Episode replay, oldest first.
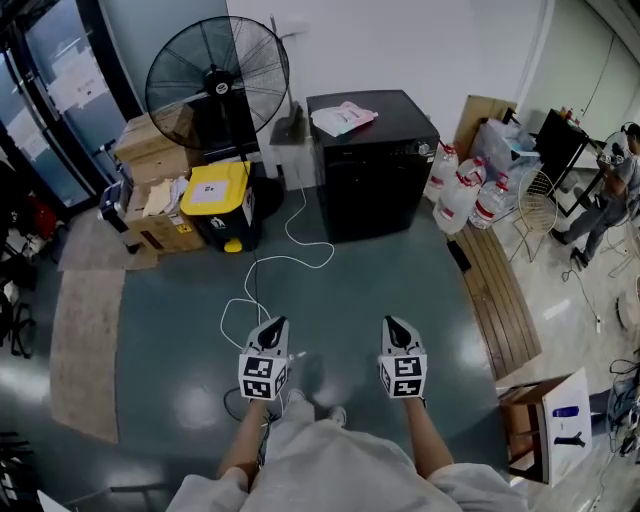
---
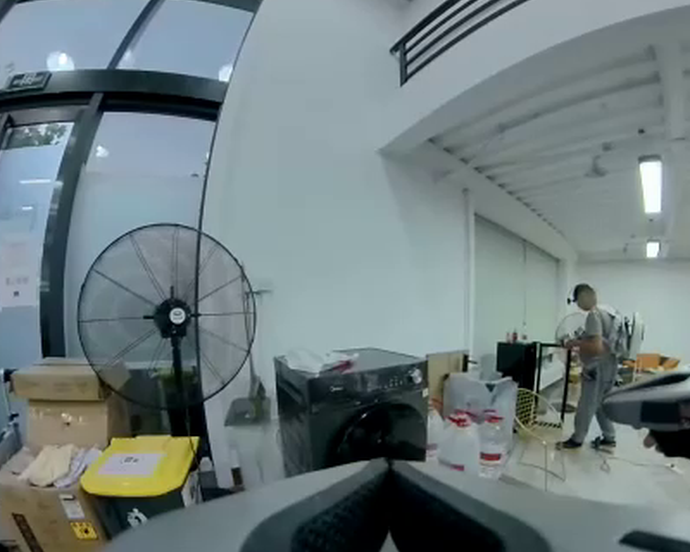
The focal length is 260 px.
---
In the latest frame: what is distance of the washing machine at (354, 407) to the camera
0.90 metres

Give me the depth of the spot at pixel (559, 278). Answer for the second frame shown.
4.46 metres

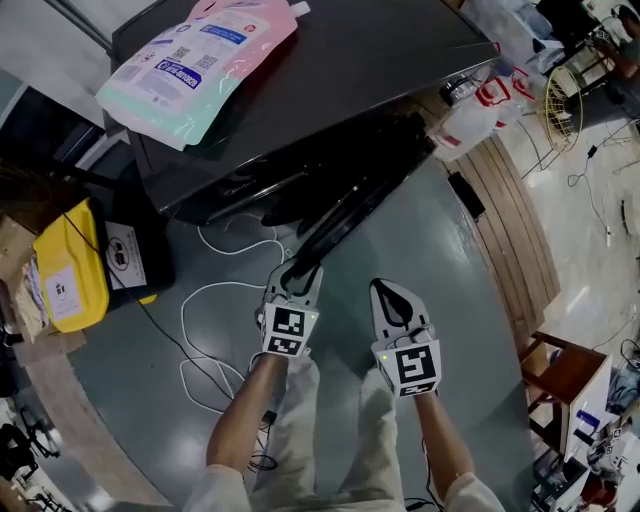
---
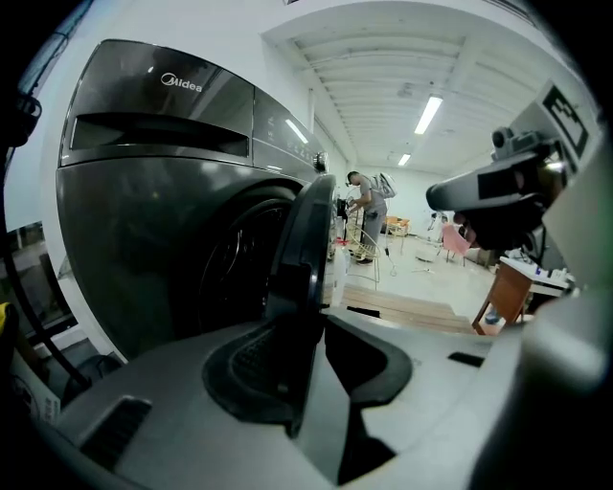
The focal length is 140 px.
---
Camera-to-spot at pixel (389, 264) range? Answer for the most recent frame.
2.41 metres

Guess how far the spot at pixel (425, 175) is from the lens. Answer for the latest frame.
4.37 metres

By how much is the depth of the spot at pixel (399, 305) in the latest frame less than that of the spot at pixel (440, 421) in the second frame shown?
0.34 metres

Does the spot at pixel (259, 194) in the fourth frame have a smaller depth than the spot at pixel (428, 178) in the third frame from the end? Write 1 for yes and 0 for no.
1

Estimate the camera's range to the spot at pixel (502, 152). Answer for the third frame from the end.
2.24 metres

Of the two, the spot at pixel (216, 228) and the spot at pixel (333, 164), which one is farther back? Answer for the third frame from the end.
the spot at pixel (333, 164)

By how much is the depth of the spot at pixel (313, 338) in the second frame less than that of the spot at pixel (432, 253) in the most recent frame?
0.94 metres

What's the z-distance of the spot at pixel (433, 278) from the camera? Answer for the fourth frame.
1.87 metres

